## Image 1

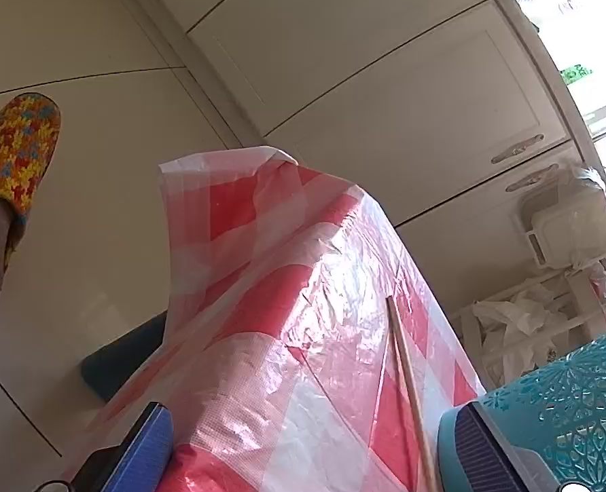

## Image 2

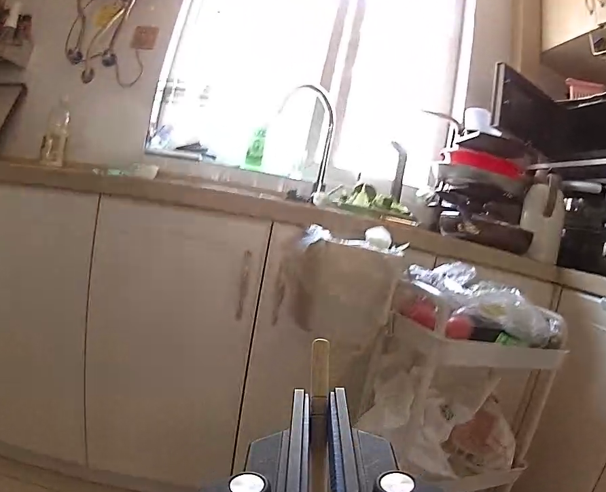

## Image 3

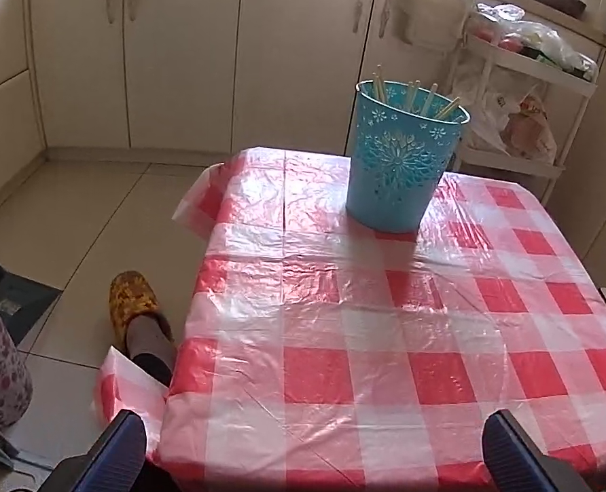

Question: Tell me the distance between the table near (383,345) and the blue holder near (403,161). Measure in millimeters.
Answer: 202 millimeters

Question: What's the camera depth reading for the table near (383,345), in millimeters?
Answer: 366 millimeters

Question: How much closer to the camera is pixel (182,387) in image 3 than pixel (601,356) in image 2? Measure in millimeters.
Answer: 442 millimeters

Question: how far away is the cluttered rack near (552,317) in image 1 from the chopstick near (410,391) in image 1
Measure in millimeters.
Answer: 702 millimeters

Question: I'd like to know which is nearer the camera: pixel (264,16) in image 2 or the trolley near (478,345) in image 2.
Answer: the trolley near (478,345) in image 2

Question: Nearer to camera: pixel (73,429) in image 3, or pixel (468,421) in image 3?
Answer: pixel (468,421) in image 3

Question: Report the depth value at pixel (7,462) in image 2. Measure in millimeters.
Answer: 814 millimeters

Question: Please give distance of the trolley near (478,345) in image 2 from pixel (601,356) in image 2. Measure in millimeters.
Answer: 404 millimeters

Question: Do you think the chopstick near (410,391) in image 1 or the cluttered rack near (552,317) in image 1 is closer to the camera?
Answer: the chopstick

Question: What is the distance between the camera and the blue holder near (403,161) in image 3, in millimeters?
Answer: 444 millimeters

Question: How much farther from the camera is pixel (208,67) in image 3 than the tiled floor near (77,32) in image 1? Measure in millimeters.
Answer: 427 millimeters

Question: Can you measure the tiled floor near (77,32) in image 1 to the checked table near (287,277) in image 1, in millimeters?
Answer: 914 millimeters

